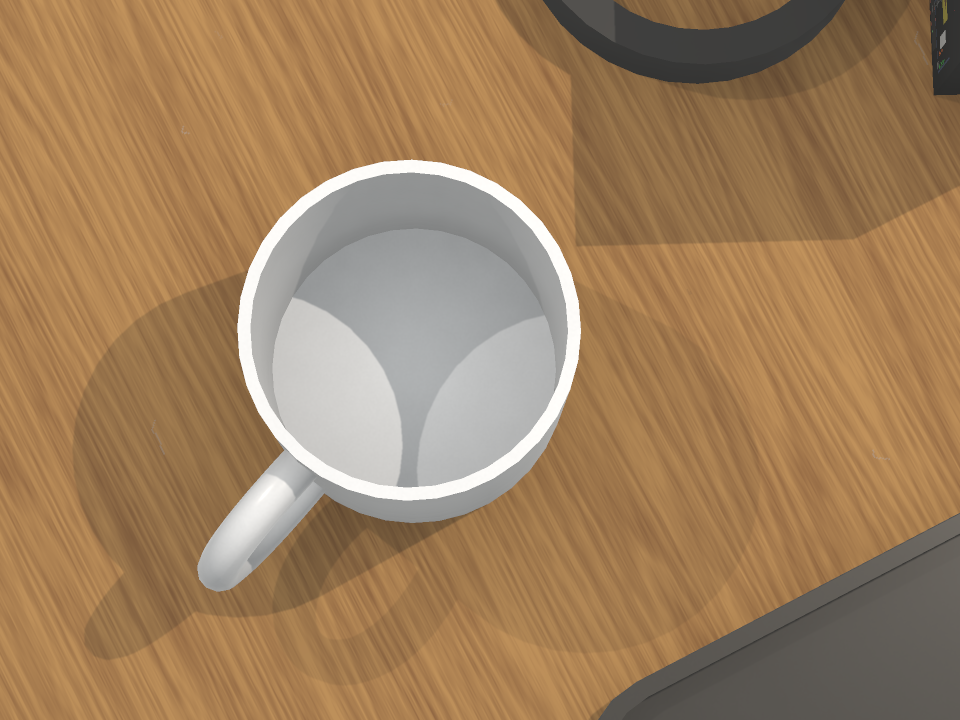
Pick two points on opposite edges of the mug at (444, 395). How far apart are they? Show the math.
Real size ≈ 7.5 cm
Edges: (241, 363), (560, 414)
Apparent size = sqrt((560 - 241)^2 + (414 - 363)^2) = 323 px
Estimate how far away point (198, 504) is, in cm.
76.1
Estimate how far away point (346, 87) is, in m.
0.774
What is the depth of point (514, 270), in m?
0.765
